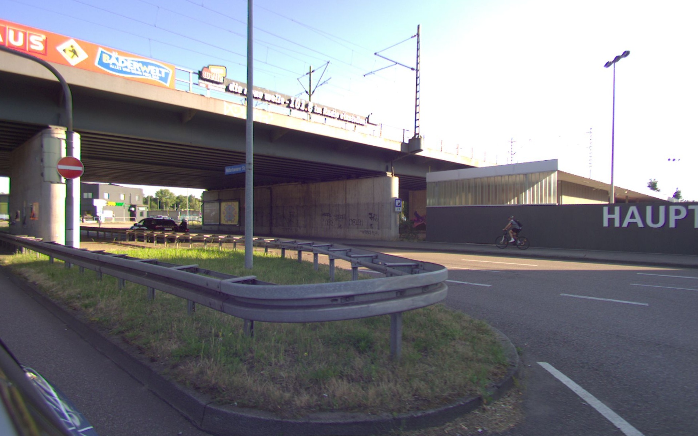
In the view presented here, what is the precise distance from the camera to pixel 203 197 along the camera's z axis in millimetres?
44363

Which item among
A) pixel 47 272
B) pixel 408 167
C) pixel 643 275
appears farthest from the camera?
pixel 408 167

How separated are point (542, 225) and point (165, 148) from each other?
838 inches

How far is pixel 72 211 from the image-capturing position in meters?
14.4

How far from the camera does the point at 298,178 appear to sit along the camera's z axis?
34.0 meters

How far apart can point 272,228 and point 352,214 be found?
10.3 m

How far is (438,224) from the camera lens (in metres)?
25.1

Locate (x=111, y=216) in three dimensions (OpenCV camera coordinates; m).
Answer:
(-46.64, -0.05, 72.73)

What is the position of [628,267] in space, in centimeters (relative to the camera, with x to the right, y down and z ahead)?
(1043, 182, 1330)

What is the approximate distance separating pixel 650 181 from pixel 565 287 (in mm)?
77996

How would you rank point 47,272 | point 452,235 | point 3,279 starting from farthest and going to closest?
point 452,235
point 3,279
point 47,272

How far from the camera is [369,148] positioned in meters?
26.0

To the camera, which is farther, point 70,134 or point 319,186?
point 319,186

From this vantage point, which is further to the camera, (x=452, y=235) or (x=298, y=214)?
(x=298, y=214)

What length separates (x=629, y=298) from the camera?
7.51 meters

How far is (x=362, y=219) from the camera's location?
28589 mm

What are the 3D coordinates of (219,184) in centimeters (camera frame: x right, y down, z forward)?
(-1284, -322, 3748)

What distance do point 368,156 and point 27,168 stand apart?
19285mm

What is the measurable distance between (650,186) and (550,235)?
6420cm

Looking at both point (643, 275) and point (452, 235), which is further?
point (452, 235)

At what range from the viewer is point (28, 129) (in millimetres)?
15156

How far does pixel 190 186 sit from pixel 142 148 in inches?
833

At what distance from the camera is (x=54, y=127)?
47.6 ft
